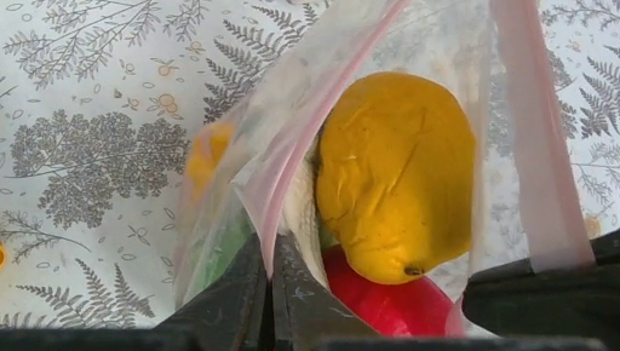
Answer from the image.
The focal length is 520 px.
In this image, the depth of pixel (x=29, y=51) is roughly 14.7 inches.
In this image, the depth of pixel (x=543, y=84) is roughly 5.5 inches.
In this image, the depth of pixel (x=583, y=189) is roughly 21.5 inches.
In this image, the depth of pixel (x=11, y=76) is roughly 14.5 inches.
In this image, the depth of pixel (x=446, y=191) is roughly 7.3 inches.
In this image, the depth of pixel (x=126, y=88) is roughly 15.6 inches.
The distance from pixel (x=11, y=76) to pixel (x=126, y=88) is 3.2 inches.
